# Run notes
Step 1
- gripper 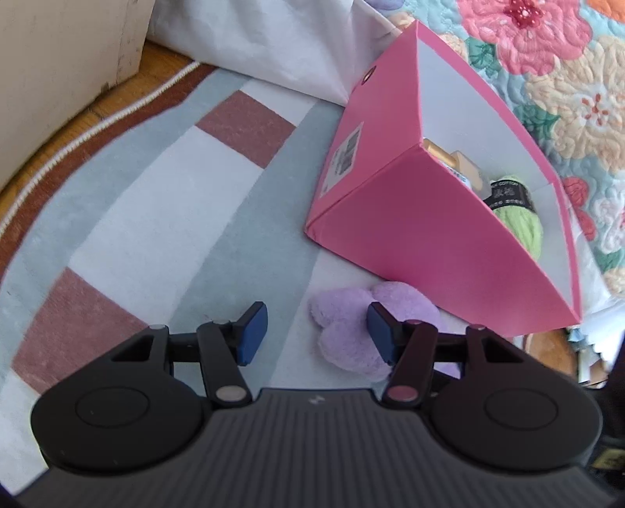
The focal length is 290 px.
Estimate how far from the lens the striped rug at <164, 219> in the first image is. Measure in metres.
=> 0.156 m
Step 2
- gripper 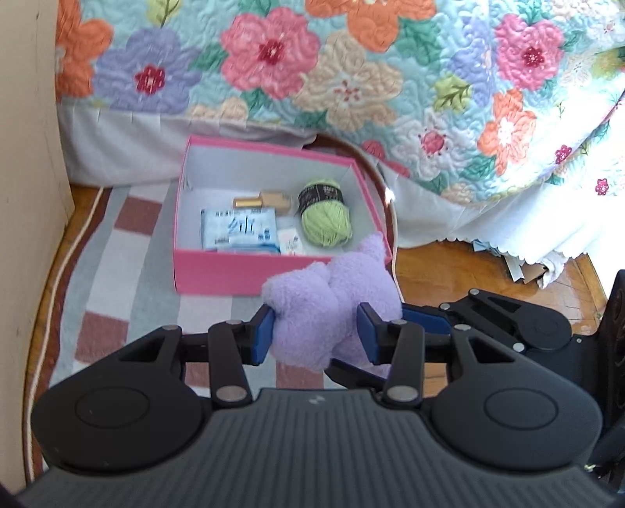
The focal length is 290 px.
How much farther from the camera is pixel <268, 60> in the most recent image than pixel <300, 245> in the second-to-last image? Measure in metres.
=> 0.186 m
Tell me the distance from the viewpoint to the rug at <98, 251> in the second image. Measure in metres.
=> 0.336 m
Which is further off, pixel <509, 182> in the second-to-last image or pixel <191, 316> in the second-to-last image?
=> pixel <509, 182> in the second-to-last image
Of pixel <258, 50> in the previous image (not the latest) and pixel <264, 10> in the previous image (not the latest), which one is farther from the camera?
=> pixel <258, 50> in the previous image (not the latest)
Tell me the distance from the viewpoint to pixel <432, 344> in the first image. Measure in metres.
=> 0.085 m
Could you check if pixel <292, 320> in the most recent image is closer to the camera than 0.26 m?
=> yep
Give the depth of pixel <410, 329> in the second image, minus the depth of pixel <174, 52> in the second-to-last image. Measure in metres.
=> -0.121 m
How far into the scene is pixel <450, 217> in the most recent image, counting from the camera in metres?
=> 0.541 m
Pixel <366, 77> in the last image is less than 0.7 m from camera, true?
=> yep
